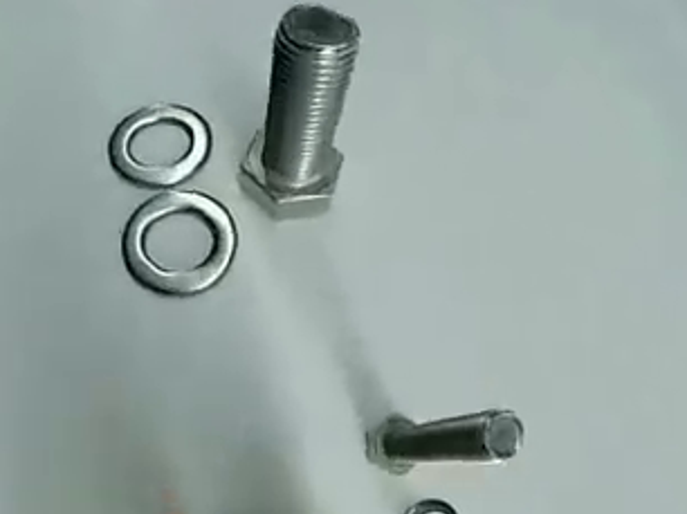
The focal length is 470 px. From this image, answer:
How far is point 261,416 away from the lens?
127 mm

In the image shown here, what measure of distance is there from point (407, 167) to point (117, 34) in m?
0.133

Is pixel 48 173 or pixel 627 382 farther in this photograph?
pixel 627 382

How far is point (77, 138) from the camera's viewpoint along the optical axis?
0.150 metres

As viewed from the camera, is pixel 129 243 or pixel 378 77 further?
pixel 378 77

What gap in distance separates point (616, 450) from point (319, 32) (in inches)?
6.67

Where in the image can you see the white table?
(645, 140)

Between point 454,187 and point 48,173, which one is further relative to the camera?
point 454,187

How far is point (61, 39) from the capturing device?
17.0 centimetres

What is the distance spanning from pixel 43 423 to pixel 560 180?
0.707 ft

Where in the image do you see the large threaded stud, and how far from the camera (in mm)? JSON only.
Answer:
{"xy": [301, 108], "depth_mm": 112}

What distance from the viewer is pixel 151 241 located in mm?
140

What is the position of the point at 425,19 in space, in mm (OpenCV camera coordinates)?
(48, -121, 219)

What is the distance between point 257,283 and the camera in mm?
142

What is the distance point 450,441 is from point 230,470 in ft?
0.214

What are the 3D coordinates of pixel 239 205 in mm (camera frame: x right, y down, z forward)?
(-33, -17, 152)

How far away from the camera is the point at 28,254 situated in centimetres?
12.9

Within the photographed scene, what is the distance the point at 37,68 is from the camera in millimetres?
161

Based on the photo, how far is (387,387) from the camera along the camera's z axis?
0.139 m
